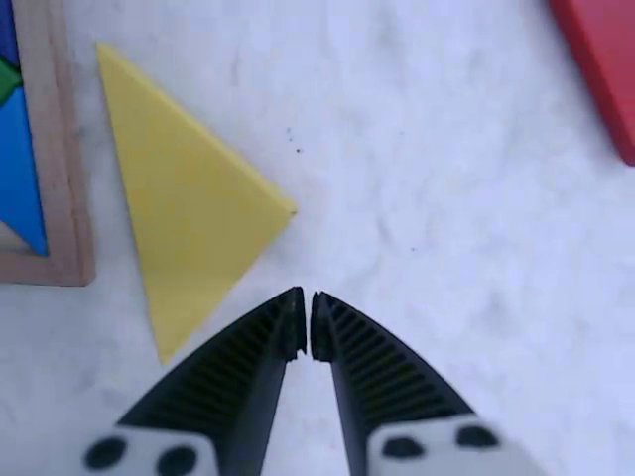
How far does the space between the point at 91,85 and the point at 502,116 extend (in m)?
0.114

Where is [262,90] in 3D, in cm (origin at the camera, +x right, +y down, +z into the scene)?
(-1.8, -4.1, 12.3)

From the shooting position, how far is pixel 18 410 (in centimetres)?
16.1

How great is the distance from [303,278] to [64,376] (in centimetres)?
9.2

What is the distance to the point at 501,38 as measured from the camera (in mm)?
117

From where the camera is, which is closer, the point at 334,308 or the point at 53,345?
the point at 334,308

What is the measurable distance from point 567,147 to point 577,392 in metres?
0.080

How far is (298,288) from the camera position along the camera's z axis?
0.409 feet

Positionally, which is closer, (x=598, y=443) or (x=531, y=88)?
(x=531, y=88)

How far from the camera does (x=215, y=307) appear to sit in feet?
0.470

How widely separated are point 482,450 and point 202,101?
0.353 feet

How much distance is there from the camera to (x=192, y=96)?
4.91 inches

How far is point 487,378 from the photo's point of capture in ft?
0.479

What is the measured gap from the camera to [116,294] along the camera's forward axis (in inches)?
5.71

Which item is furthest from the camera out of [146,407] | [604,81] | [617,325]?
[617,325]

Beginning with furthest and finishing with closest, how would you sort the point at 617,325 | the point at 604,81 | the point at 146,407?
the point at 617,325
the point at 604,81
the point at 146,407

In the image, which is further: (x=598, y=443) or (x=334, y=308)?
(x=598, y=443)

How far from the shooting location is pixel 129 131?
126 millimetres

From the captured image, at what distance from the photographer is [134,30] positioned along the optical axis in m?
0.120

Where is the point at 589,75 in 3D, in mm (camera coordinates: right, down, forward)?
(68, -42, 117)

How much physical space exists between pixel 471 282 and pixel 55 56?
0.432 ft

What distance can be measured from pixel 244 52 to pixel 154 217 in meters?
0.054

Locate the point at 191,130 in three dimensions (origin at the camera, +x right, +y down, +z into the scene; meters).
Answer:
(-0.038, -0.030, 0.125)
